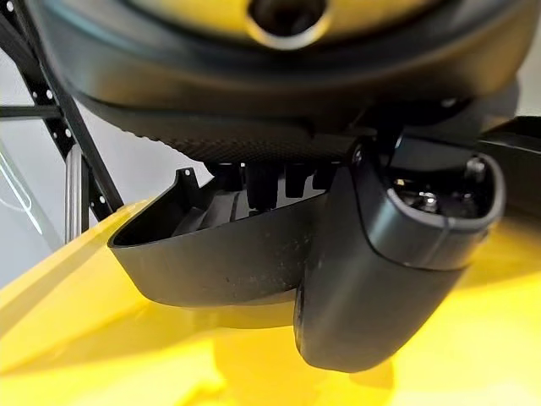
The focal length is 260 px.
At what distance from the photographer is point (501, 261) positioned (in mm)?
130

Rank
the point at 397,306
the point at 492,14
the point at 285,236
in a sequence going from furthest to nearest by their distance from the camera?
the point at 285,236 > the point at 397,306 > the point at 492,14

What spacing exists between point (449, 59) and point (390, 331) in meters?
0.061

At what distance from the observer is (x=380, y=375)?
9.5 centimetres

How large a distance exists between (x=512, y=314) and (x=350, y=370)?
0.251 ft

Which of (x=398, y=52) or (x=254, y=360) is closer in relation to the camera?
(x=398, y=52)

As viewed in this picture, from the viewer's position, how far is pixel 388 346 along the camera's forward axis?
0.232ft

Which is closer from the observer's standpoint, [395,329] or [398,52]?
[398,52]

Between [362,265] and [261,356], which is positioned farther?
[261,356]

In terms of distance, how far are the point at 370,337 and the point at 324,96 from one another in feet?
0.200

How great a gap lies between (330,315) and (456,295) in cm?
8.2

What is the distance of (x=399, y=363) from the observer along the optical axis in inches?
3.83

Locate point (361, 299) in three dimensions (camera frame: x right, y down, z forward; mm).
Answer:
(19, 20, 62)

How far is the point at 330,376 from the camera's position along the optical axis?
98 mm

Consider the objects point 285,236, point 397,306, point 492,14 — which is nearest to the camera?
point 492,14

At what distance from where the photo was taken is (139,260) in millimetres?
115

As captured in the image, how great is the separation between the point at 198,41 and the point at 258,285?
83mm

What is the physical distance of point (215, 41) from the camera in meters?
0.044

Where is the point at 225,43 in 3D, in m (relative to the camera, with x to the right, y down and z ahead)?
(-0.010, -0.030, 0.044)

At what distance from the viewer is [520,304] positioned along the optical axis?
108mm

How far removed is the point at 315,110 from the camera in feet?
0.178

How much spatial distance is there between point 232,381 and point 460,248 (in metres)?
0.098

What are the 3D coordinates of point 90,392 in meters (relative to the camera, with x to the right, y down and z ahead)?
(-0.085, 0.077, 0.113)
